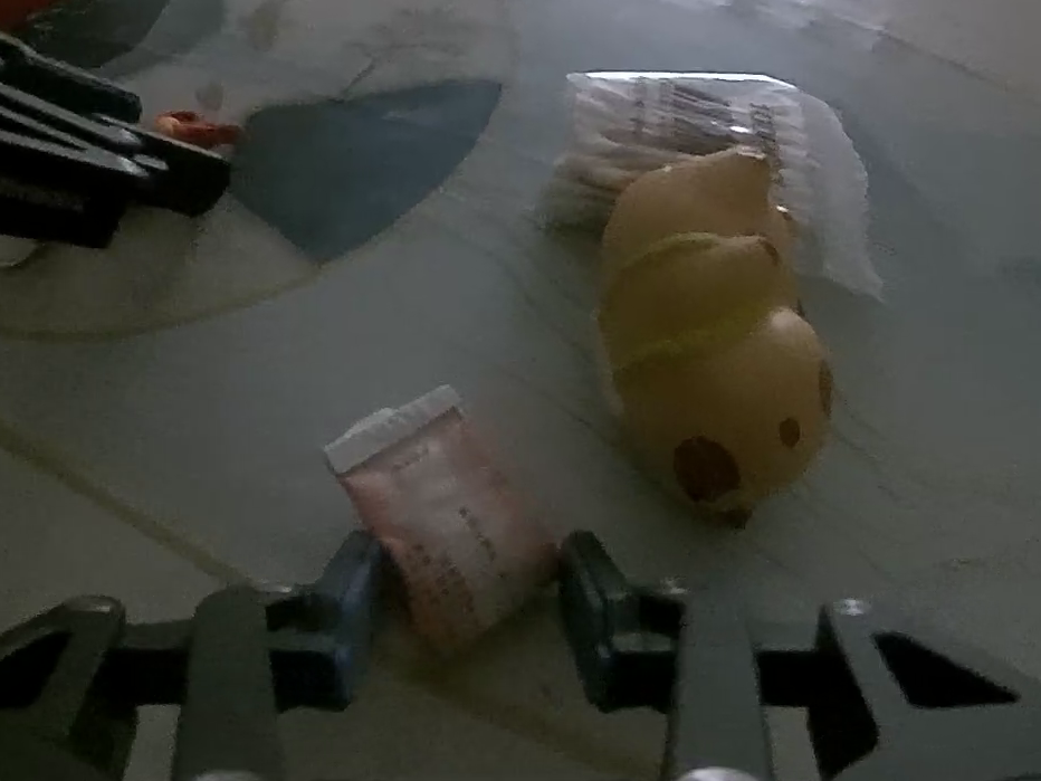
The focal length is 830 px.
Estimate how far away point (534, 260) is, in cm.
21.6
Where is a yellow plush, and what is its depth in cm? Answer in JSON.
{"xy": [719, 369], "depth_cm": 15.0}
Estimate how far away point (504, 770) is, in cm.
14.1
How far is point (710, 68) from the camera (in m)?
0.267
